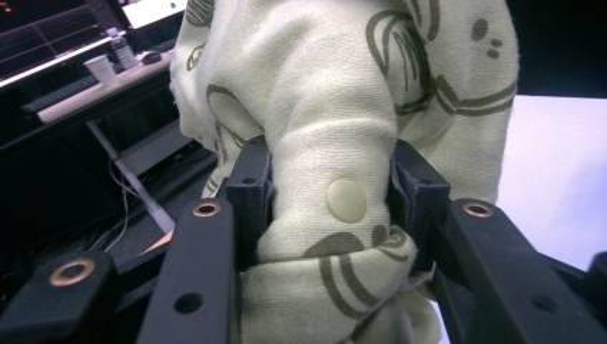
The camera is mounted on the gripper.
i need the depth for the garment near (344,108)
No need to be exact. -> 8 centimetres.
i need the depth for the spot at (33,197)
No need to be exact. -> 147 centimetres.
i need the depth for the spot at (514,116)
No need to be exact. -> 45 centimetres.
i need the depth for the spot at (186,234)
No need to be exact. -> 7 centimetres.
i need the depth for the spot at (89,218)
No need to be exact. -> 161 centimetres.
